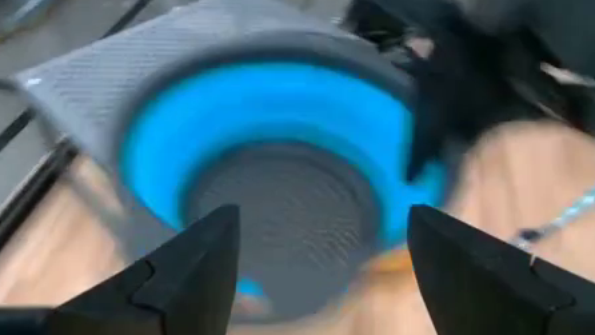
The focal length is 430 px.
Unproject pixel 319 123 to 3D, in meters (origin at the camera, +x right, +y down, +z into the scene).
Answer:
(0.015, -0.030, 0.291)

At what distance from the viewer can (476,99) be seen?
240 mm

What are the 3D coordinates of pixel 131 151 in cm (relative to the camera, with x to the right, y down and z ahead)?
(-9.1, -0.9, 23.3)

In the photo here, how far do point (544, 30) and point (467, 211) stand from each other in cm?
35.6

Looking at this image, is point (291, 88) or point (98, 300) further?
point (291, 88)

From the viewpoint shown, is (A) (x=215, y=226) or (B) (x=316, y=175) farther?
(B) (x=316, y=175)

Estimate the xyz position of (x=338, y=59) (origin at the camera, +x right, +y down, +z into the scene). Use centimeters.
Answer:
(2.6, -6.9, 27.3)

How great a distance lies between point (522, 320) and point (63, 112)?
421 mm

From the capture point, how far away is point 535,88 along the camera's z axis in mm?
239

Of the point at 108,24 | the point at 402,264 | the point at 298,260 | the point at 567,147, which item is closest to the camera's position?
the point at 298,260

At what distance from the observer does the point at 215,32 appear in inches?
19.87

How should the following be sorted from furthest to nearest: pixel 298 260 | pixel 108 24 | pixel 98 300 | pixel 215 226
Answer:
pixel 108 24
pixel 298 260
pixel 215 226
pixel 98 300

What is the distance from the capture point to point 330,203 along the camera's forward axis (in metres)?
0.27

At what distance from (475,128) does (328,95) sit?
0.09m

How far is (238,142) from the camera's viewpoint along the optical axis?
296mm

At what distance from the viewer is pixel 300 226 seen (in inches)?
10.22

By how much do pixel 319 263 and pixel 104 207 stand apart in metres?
0.35

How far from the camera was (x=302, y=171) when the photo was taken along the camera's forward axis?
0.29m

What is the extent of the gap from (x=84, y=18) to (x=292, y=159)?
8.374 ft

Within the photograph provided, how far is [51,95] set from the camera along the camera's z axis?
41.1cm

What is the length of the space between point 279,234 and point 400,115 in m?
0.10

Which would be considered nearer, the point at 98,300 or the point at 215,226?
the point at 98,300

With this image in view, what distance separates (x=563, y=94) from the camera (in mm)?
245
